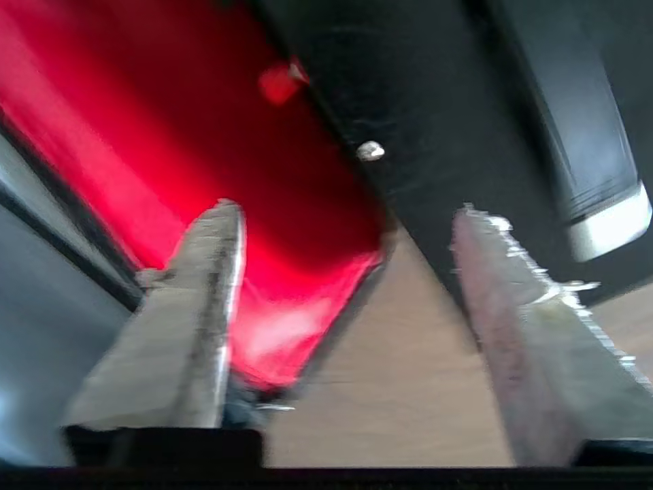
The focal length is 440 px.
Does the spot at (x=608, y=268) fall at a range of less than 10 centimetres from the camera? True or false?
False
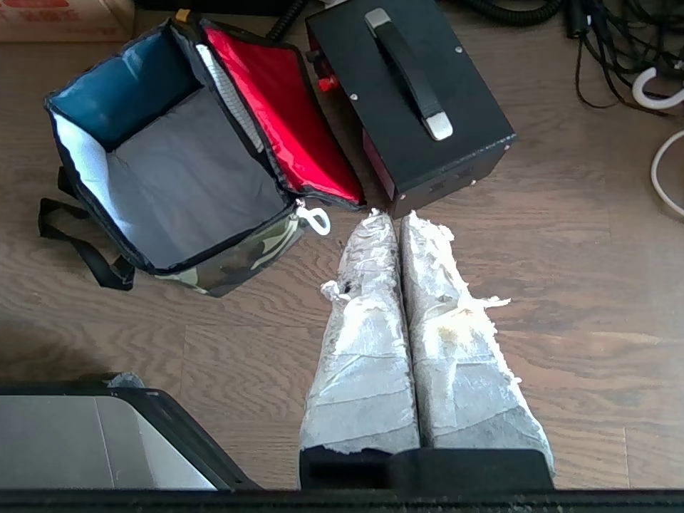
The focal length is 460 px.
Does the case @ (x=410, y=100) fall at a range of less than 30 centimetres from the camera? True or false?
False
